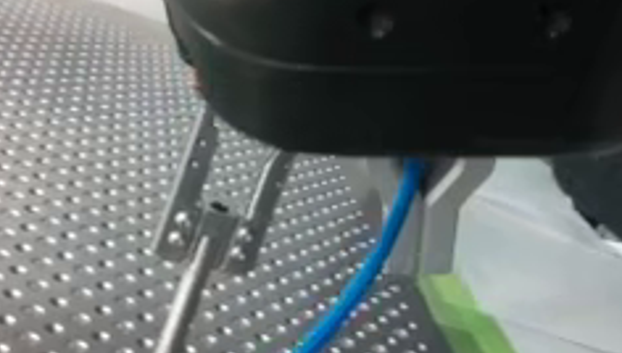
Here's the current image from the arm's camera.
Looking at this photo, what's the depth of the thin post @ (212, 227) in centimeters? No need to be exact. Number only.
25

camera to the spot at (177, 309) distance pls
Use centimeters. No need to be exact. Number only.
26

How far into the scene is the spot at (325, 214), counting from the camera in centimeters? No need to be exact. Number only.
58

